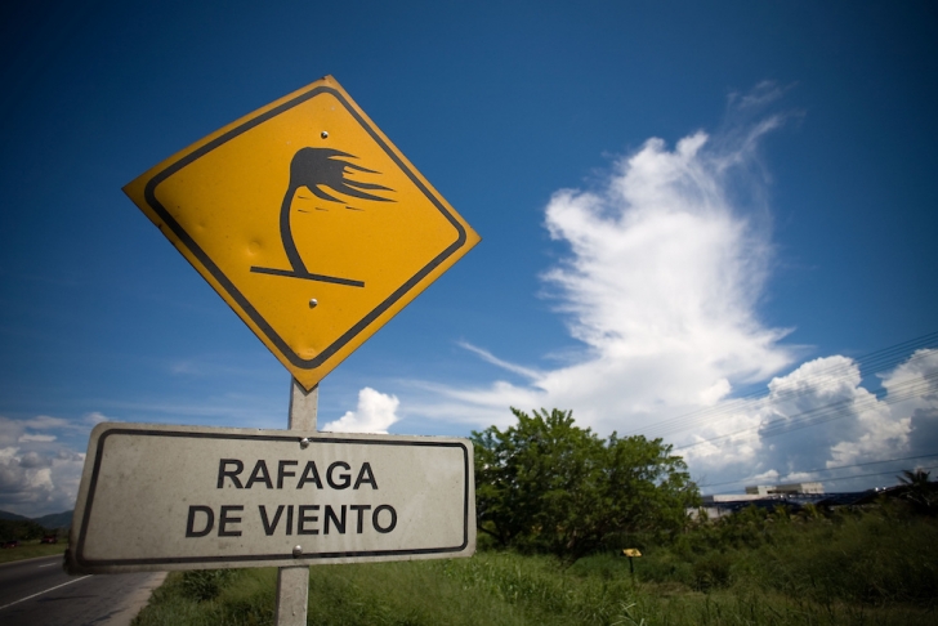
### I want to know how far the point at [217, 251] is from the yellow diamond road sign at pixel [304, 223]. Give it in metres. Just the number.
0.26

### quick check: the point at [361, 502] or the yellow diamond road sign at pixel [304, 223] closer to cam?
point at [361, 502]

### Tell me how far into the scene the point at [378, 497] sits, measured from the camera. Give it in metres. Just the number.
1.44

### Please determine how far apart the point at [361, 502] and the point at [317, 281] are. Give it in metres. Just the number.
0.64

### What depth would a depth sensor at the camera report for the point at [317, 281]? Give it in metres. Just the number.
1.63

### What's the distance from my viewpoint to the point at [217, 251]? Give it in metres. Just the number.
1.55

